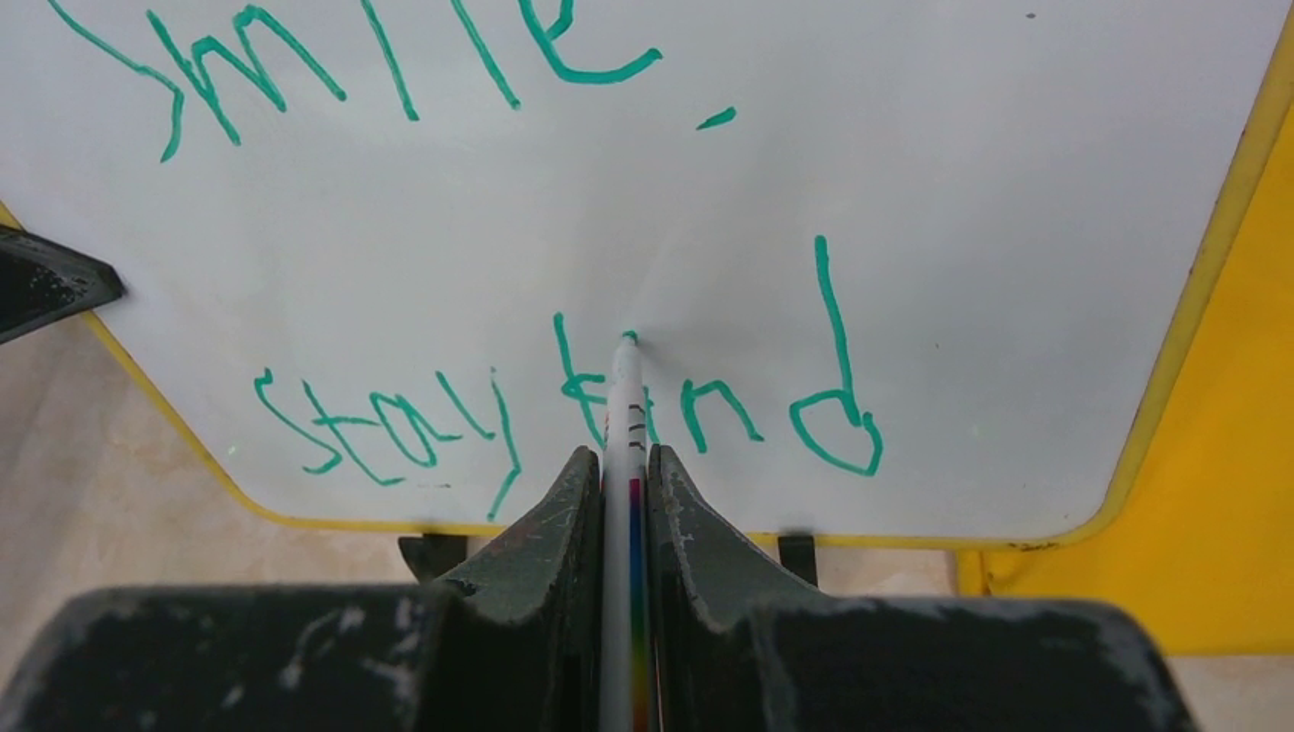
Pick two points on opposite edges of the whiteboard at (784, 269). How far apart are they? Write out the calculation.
Actual size ~ 31.3 cm
Edge pixels: (118, 269), (1189, 269)
Size in pixels = 1189 - 118 = 1071 px
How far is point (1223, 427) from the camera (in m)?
0.209
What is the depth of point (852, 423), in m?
0.206
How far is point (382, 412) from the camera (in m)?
0.241
